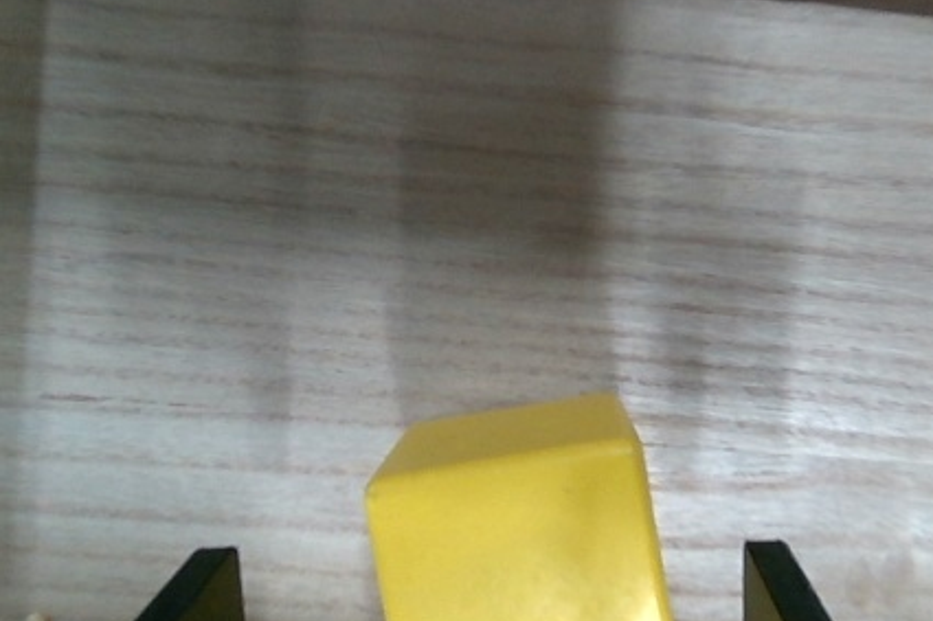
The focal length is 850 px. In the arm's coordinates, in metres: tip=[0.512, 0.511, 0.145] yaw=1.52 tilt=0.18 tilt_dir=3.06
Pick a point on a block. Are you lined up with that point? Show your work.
Block: at (530, 571)
Going straight down, the gripper lands at: (494, 558)
Gap right in the image ≈ 0.007 m
Gap up in the image ≈ 0.003 m
Image right, in the arm's axes = (cos(yaw), sin(yaw)) = (cos(1.52), sin(1.52)) = (0.051, 0.999)
Image up, in the arm's axes = (-sin(yaw), cos(yaw)) = (-0.999, 0.051)
Move = gap right × image right + gap up × image up = 0.007 × (0.051, 0.999) + 0.003 × (-0.999, 0.051) = (-0.003, 0.007) m
New position = tip + move = (0.512, 0.511) + (-0.003, 0.007) = (0.509, 0.518) m
Length of the move = √((-0.003)² + 0.007²) = 0.008 m
Lined up (within 0.02 m)? 0.008 < 0.02, so yes
